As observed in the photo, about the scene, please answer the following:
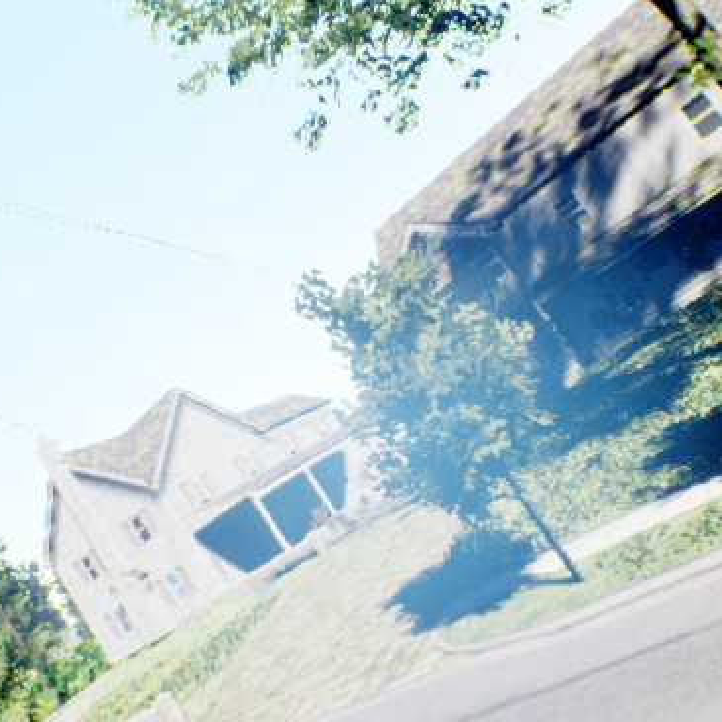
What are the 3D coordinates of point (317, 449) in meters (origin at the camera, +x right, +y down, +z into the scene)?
(-2.69, 5.42, 37.54)

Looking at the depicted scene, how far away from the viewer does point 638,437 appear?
15.0m

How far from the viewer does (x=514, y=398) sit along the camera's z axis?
392 inches

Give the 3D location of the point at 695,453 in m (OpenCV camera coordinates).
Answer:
(6.37, 1.82, 12.47)

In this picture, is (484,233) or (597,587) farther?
(484,233)

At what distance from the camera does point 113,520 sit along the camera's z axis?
32.5 metres

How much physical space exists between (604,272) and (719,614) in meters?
19.7

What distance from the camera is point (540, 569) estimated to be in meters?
11.7

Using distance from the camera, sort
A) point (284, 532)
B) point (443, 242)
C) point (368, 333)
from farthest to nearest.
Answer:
1. point (284, 532)
2. point (443, 242)
3. point (368, 333)

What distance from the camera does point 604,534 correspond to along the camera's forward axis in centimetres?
1145

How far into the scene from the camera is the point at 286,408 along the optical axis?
46.6 meters

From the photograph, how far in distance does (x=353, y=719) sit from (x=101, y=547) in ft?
86.1

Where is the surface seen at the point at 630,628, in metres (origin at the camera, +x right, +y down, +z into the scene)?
(3.41, 3.43, 8.05)

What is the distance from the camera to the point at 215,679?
19.4 metres

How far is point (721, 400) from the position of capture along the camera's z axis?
1385 cm

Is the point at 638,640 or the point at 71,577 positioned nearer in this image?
the point at 638,640

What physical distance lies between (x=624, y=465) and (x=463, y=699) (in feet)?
24.0

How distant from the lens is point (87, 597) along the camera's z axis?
34201 mm

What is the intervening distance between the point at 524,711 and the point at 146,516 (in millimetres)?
27545

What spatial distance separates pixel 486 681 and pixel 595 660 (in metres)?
1.76

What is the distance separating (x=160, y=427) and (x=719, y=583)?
30324mm

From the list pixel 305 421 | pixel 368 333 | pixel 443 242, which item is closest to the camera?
pixel 368 333

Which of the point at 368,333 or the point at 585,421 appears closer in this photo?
the point at 368,333
